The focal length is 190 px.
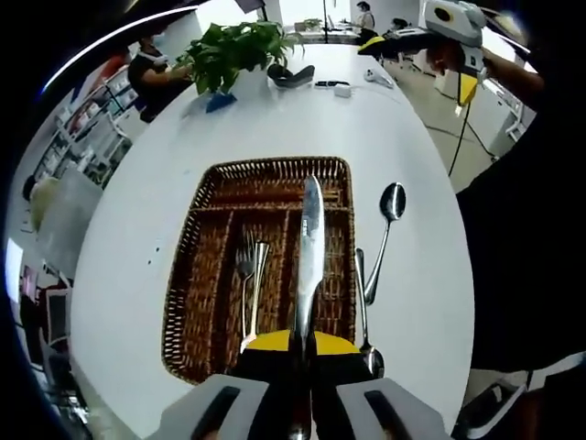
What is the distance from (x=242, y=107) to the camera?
0.493 m

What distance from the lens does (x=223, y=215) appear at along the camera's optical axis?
278 millimetres

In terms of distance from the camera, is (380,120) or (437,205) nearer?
(437,205)

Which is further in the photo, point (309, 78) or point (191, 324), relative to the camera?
point (309, 78)

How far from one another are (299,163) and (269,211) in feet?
0.331

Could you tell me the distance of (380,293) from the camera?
246mm

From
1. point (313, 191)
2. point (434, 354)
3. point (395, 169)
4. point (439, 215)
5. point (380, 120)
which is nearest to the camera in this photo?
point (313, 191)

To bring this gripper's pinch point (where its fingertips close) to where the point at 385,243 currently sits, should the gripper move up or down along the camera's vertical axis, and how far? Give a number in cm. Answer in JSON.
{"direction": "up", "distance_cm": 4.1}

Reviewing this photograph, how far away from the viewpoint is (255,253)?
0.891 ft

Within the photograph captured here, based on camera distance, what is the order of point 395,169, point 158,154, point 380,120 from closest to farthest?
1. point 395,169
2. point 380,120
3. point 158,154

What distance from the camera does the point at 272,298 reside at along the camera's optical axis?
9.77 inches

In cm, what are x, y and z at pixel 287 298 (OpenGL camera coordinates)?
(-2.1, -8.0, -24.4)

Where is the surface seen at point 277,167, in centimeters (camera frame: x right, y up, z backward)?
(-4.4, 11.8, -31.0)

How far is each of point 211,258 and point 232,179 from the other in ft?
0.518

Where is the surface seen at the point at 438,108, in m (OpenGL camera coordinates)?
(1.708, 1.633, -1.600)

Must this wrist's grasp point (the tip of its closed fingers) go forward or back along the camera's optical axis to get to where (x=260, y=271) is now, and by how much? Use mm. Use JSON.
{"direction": "forward", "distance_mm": 135}

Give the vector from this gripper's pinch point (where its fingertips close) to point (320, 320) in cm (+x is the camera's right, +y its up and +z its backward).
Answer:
(2.3, -5.6, -10.9)

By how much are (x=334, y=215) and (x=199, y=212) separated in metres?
0.210

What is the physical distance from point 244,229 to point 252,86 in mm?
523

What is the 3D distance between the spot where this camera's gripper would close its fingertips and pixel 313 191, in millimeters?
94

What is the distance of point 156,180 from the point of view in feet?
1.315

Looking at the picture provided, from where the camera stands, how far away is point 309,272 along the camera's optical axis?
0.412 ft

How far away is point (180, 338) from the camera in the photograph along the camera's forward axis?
0.227m

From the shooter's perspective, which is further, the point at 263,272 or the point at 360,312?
the point at 263,272

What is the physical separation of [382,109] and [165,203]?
61.2 centimetres

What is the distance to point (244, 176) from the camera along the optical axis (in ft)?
1.102

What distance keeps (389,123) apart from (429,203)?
25.1cm
